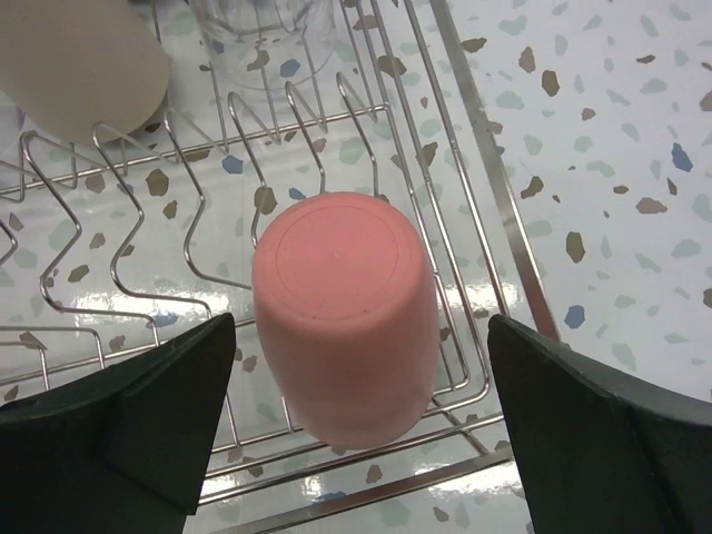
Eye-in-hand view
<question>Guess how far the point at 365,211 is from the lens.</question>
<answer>13.8 cm.</answer>
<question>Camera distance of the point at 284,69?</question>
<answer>30.2 cm.</answer>
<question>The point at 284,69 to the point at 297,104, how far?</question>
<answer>2.8 cm.</answer>
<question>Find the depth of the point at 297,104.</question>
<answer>29.7 cm.</answer>
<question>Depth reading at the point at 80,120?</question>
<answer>23.7 cm.</answer>
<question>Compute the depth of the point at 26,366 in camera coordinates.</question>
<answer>25.8 cm.</answer>
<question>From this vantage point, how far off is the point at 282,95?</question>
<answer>29.8 cm.</answer>
